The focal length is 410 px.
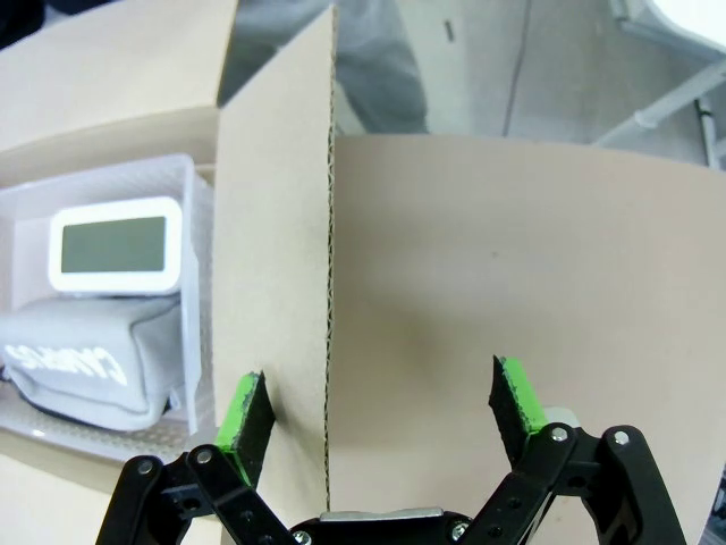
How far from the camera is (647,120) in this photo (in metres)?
0.741

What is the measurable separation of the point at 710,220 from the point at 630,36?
4.558 feet

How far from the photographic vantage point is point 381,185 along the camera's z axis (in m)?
0.319

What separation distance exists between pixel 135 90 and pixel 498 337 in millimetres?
320

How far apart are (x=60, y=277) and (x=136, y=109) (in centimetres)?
15.7

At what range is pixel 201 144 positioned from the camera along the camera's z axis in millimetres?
277

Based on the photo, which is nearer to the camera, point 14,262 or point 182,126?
point 182,126

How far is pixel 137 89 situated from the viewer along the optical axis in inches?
8.80

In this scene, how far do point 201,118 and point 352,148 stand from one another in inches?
5.03

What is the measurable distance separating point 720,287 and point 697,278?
0.125 ft

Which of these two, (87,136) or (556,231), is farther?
(556,231)

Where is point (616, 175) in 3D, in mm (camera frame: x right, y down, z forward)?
(221, -93, 307)

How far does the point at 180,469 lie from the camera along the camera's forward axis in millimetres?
95

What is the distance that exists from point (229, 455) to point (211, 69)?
21.9 centimetres

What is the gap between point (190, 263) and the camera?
264mm

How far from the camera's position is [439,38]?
118.8 centimetres

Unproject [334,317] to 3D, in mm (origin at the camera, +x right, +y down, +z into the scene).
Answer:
(-23, 27, 320)

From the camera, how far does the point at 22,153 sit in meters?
0.246

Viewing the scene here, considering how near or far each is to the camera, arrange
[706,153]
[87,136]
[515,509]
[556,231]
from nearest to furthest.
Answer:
[515,509], [87,136], [556,231], [706,153]

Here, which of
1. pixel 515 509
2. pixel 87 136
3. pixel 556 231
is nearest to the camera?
pixel 515 509

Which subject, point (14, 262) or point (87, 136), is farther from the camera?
point (14, 262)

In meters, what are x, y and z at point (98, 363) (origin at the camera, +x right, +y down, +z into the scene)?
(-0.178, 0.055, 0.234)

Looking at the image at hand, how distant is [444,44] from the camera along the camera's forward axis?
3.894ft
